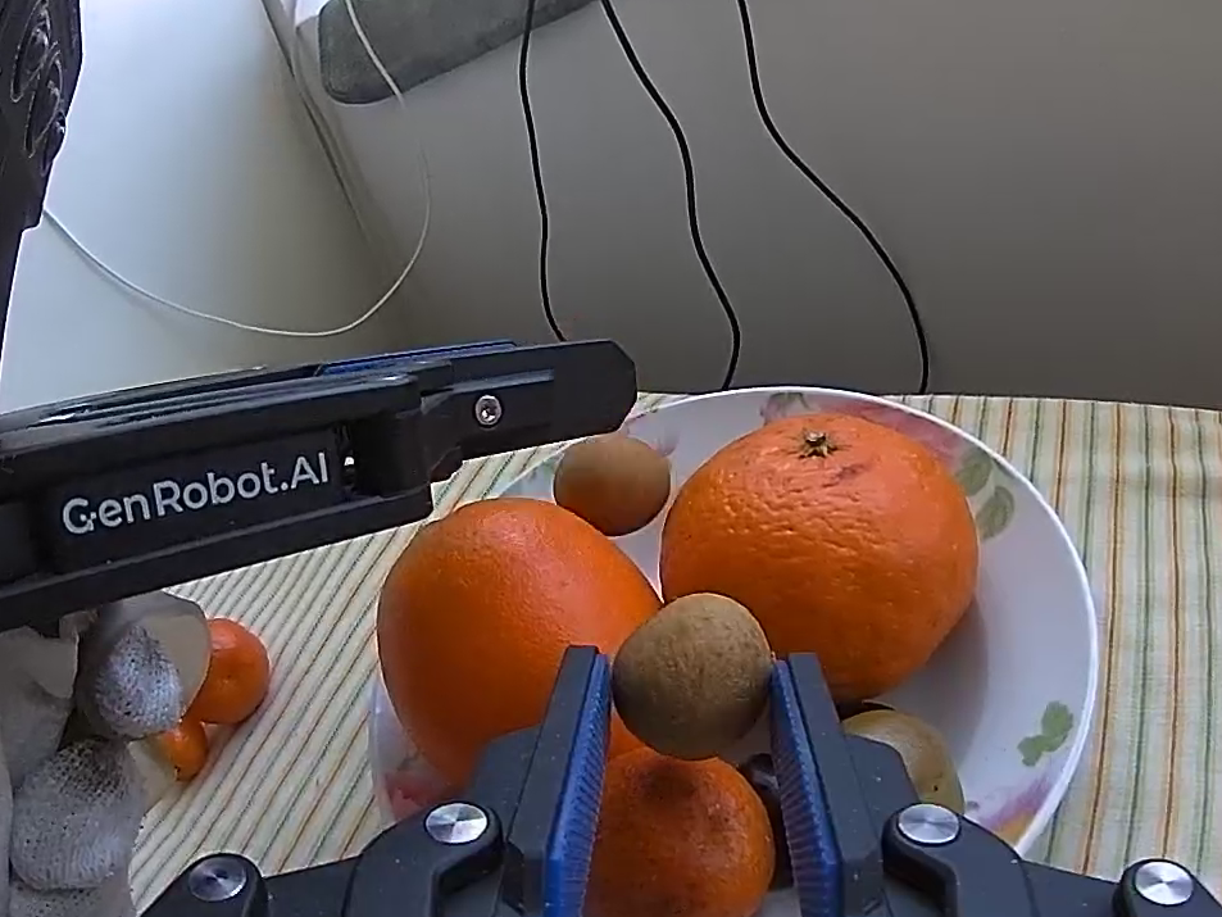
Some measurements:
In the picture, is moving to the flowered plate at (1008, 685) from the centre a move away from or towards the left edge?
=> away from
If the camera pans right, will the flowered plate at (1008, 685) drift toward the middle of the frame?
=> yes
